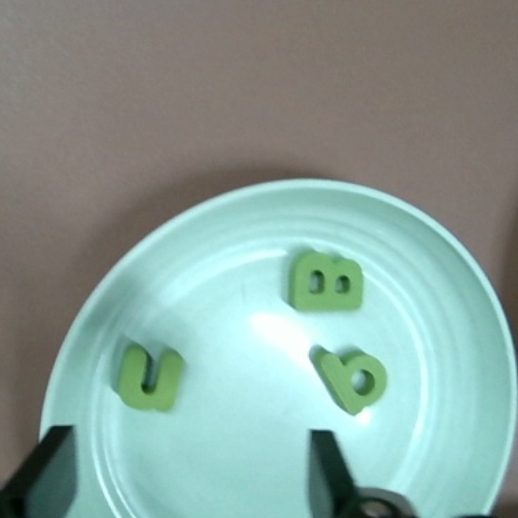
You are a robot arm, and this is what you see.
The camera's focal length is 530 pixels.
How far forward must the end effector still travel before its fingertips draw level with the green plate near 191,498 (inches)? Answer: 2.2
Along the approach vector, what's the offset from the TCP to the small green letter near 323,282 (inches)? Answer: 2.4
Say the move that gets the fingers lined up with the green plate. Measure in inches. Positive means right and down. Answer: -0.2, 1.6
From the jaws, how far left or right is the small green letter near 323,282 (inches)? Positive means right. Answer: 2.0
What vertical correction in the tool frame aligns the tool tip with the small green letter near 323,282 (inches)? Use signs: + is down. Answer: -2.0
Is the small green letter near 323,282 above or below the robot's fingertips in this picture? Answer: above
